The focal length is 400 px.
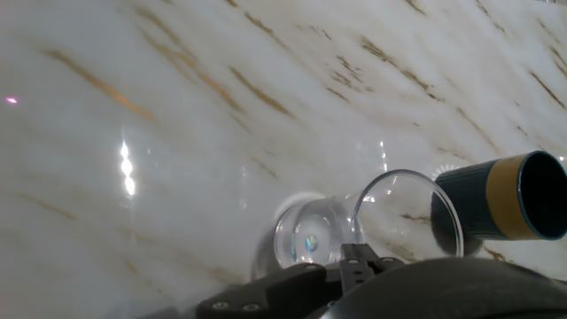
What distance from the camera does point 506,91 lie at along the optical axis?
0.540 m

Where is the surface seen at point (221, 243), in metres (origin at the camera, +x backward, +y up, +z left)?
(-0.327, -0.067, 0.055)

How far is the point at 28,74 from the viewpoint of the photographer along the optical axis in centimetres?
28.7

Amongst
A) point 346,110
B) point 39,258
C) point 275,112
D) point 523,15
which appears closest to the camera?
point 39,258

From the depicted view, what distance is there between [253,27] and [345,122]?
129mm

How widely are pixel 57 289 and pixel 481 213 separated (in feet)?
1.186

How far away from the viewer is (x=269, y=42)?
1.261 feet

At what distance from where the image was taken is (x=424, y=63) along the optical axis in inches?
18.82

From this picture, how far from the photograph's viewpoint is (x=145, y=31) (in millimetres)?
331

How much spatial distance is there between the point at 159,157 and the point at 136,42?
0.096 metres

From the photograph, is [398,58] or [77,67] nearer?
[77,67]

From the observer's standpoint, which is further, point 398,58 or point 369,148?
point 398,58

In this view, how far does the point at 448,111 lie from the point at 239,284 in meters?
0.321

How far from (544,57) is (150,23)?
0.564 m

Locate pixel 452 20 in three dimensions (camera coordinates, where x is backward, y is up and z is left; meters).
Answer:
(-0.515, 0.180, -0.209)

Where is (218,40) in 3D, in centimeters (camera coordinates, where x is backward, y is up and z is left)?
(-36.0, 10.8, 6.3)

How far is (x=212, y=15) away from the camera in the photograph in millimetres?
362

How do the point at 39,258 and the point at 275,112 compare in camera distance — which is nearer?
the point at 39,258

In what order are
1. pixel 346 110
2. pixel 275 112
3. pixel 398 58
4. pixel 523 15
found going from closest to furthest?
pixel 275 112
pixel 346 110
pixel 398 58
pixel 523 15

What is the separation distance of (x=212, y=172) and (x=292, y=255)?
10.2 centimetres

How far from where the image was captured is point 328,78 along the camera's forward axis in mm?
408

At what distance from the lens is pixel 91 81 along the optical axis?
1.001 feet

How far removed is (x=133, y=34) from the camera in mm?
326
